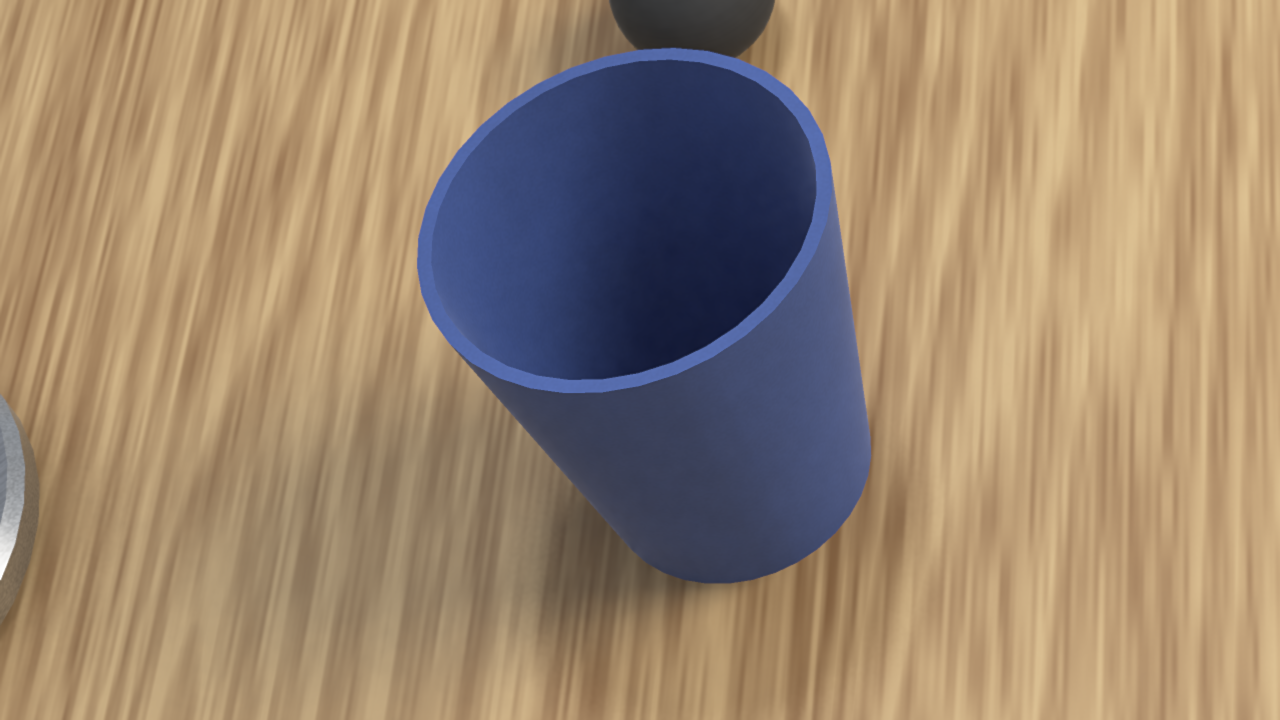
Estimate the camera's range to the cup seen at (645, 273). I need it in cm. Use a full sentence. Relative to the camera, the cup seen at (645, 273) sits at a depth of 68.8 cm.
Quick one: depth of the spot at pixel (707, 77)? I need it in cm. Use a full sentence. The spot at pixel (707, 77) has a depth from the camera of 64.5 cm.
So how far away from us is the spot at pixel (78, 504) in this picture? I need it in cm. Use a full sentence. The camera depth at the spot at pixel (78, 504) is 74.2 cm.
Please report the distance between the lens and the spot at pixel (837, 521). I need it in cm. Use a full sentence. Seen from the camera, the spot at pixel (837, 521) lies at a depth of 67.6 cm.
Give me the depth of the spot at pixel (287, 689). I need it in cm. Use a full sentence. Along the camera's viewing axis, the spot at pixel (287, 689) is 69.5 cm out.
